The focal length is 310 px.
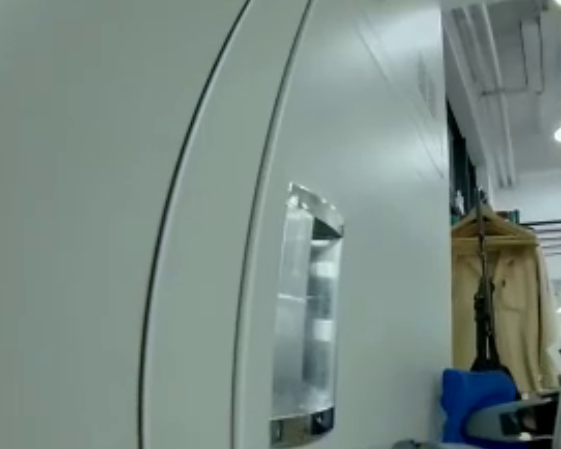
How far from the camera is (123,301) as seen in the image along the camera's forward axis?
0.083m

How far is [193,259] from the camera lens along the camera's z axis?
101 mm

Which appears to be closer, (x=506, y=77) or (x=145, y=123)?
(x=145, y=123)

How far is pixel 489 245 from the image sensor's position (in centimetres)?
107.9

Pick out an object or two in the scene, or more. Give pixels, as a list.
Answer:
- door (67, 170)

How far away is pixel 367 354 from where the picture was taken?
16.4 cm

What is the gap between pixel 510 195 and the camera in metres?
5.095

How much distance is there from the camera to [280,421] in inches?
4.32

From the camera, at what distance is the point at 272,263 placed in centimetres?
12.5

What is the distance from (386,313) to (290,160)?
0.116 metres

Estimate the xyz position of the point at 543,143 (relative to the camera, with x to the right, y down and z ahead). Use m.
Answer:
(4.613, -1.787, 4.434)

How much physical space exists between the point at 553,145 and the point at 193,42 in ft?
21.803

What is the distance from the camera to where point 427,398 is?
0.734 ft

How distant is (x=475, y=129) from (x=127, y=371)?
5.501 metres

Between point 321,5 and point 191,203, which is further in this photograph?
point 321,5

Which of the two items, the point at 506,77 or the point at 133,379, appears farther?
the point at 506,77

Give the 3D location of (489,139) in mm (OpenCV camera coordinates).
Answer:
(3505, -1691, 4705)

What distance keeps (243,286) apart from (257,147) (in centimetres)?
5.4
